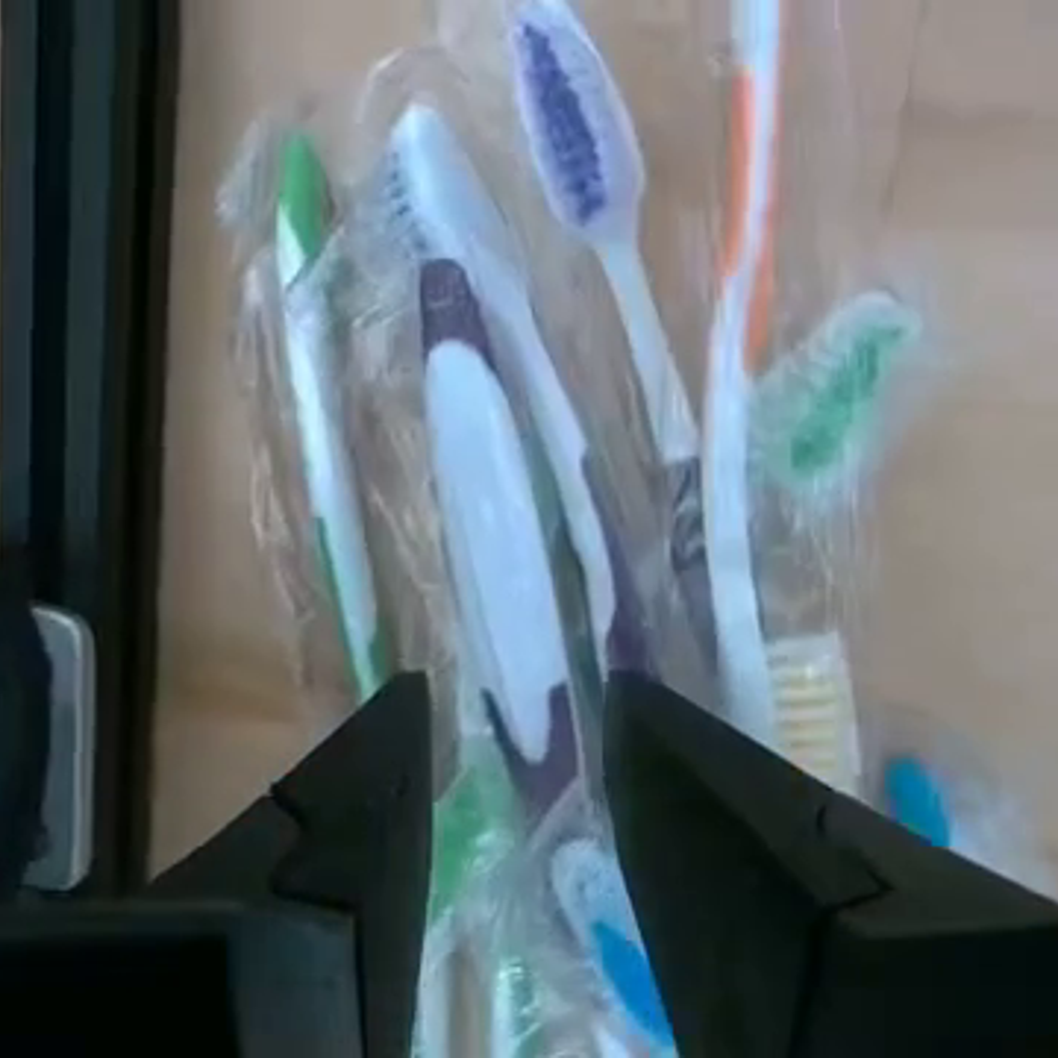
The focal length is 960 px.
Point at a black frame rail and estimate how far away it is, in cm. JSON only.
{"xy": [92, 54], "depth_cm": 14.5}
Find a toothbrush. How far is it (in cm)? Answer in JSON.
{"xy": [301, 171], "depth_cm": 15.4}
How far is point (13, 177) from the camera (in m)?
0.151
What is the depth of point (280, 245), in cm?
15.7
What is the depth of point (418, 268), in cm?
14.6
